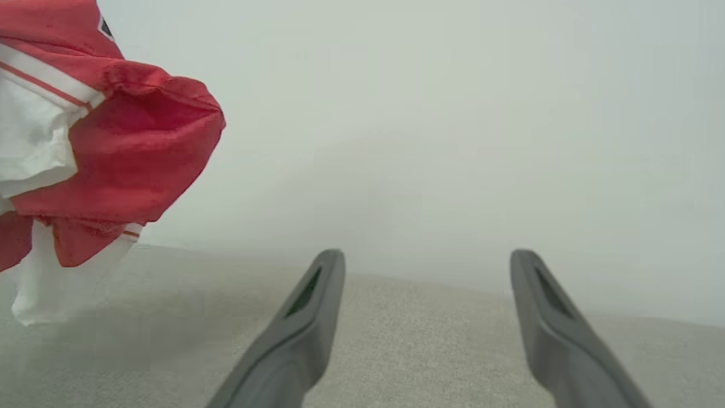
Which is nearer in depth, point column 276, row 218 or point column 469, row 114? Reply in plain English.
Answer:
Of point column 276, row 218 and point column 469, row 114, the camera is closer to point column 469, row 114.
Please compare point column 99, row 46 and point column 133, row 383 and say which is nearer to the camera. Reply in plain English.
Answer:
Between point column 133, row 383 and point column 99, row 46, the nearer to the camera turns out to be point column 99, row 46.
If you measured straight from point column 695, row 99 to point column 133, row 383 with a ruler, what would you get? Reply in plain English.
Answer:
The 3D distance between point column 695, row 99 and point column 133, row 383 comes to 64.9 cm.
